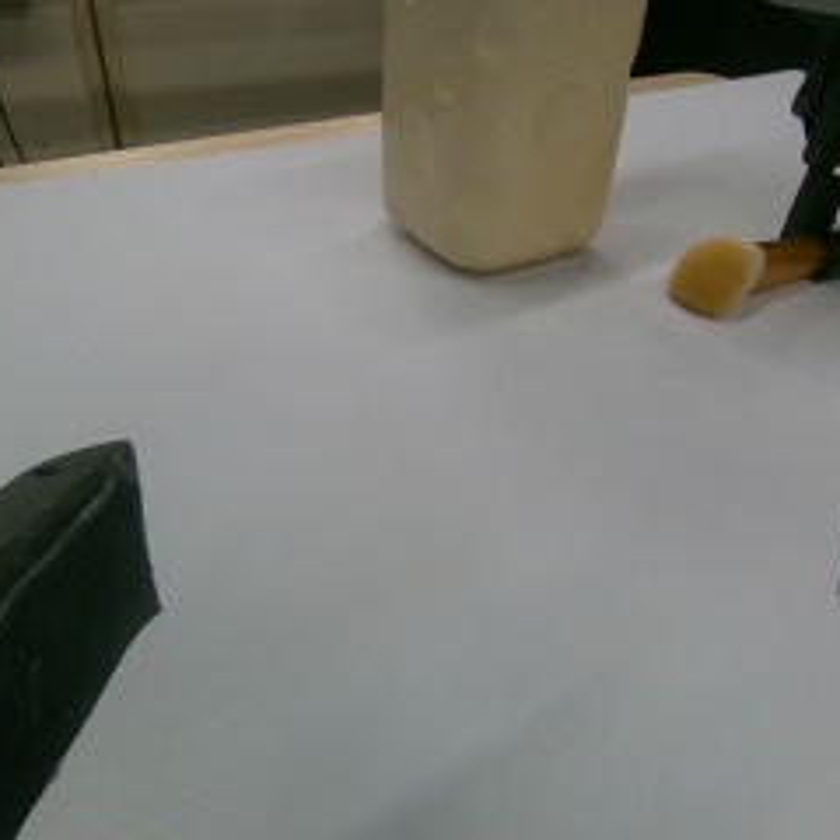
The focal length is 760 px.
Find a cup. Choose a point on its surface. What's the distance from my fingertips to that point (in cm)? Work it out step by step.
Where the fingertips would meet: at (485, 470), depth ≈ 11.4 cm
Cup: at (512, 120), depth ≈ 27.6 cm
Forward = object depth − fingertip depth = 27.6 − 11.4 = 16.2 cm
Right of the fingertips ≈ 2.4 cm
Down from the fingertips ≈ -11.7 cm
Total distance = √(forward² + right² + down²) = √(16.2² + 2.4² + (-11.7)²) = 20.1 cm
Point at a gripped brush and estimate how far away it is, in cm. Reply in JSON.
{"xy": [729, 274], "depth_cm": 29.2}
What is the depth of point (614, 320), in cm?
29.8
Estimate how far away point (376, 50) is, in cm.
163.8
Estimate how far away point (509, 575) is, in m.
0.19
